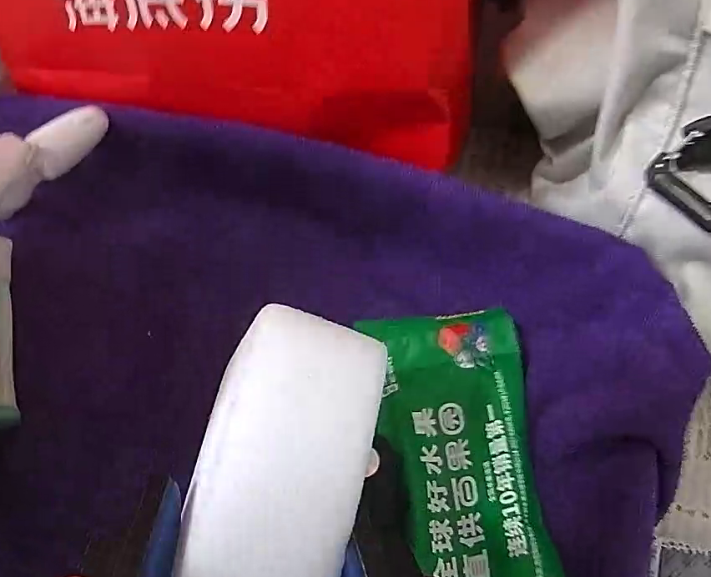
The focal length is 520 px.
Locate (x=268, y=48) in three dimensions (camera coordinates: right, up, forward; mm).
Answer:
(-27, 87, 169)

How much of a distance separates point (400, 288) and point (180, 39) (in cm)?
12.6

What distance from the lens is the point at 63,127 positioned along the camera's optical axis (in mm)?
188

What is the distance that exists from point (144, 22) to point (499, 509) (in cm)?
20.9

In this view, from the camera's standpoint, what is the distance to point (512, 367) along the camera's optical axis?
0.538ft

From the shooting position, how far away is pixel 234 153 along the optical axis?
7.69 inches

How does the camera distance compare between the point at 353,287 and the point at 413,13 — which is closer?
the point at 413,13

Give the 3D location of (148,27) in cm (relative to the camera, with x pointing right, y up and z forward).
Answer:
(-7.4, 10.5, 17.1)

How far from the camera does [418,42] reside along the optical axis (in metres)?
0.16

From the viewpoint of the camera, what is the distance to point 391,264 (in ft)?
0.63

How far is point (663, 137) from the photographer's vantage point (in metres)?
0.15

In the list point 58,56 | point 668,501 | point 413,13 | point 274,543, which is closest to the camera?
point 274,543

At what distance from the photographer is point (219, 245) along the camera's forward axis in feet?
0.64

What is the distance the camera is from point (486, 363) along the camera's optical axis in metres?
0.17

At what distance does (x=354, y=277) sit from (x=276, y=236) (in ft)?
0.12

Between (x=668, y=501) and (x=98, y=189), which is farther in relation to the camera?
(x=98, y=189)

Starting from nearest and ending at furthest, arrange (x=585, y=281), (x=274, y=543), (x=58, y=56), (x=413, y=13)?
(x=274, y=543) → (x=413, y=13) → (x=585, y=281) → (x=58, y=56)

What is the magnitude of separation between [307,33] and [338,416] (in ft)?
0.42

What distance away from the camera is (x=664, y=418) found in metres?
0.13

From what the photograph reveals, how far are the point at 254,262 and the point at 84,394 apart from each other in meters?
0.08

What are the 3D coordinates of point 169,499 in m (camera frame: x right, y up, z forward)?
(-0.037, -0.043, 0.094)

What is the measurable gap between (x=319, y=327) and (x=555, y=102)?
13.3cm
